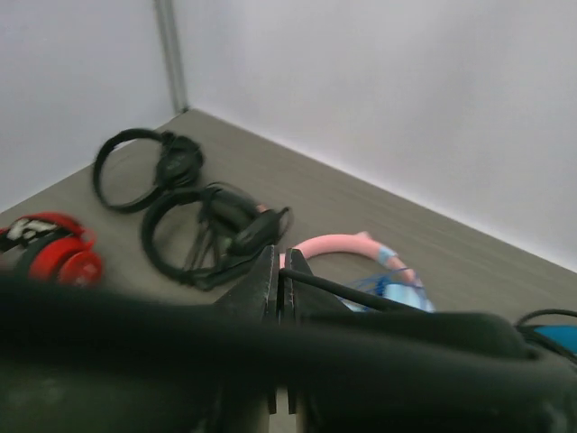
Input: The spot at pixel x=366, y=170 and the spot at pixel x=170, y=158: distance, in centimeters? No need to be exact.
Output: approx. 34 centimeters
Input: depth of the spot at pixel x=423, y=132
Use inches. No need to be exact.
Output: approx. 21 inches
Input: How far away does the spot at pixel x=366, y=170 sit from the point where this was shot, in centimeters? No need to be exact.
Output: approx. 65 centimeters
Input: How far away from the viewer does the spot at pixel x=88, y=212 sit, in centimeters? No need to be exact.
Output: approx. 55 centimeters
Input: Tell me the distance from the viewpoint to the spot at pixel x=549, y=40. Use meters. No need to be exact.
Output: approx. 0.40 meters
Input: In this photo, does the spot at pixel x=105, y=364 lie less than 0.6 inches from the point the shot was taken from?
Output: no
